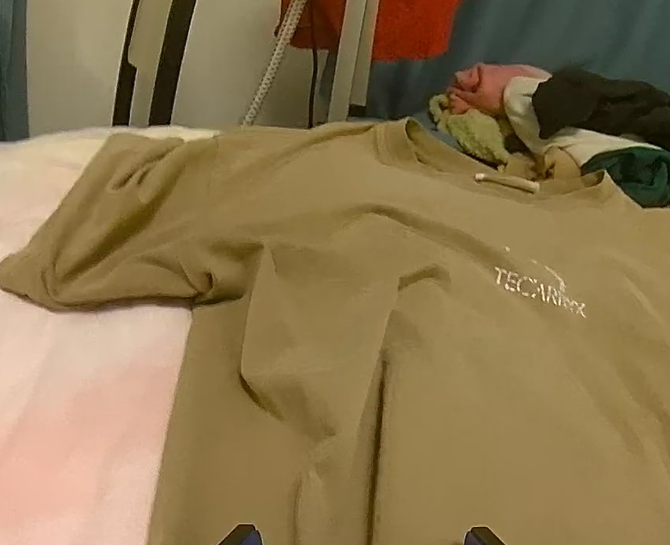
- Quick one: depth of the tan T-shirt located at (438, 338)?
- 23.5 centimeters.
- What's the z-distance of the tripod located at (351, 9) from the camera?
- 85.8 centimeters.
- Of the two, the red garment located at (406, 15) and the point at (245, 268), which one is farther back?
- The red garment located at (406, 15).
- How long would a straight line from the red garment located at (406, 15) to the tan T-shirt located at (438, 338) be?
- 93.0 centimeters.
- What distance is the point at (282, 386) from the camera at?
- 21.0 centimeters.
- Find the depth of the point at (112, 499).
- 17.5 centimeters.
- How far does the camera sit from the point at (567, 20)?
- 127.2 centimeters.
- Between the point at (229, 275) and the point at (10, 9), what's closest to the camera?
- The point at (229, 275).
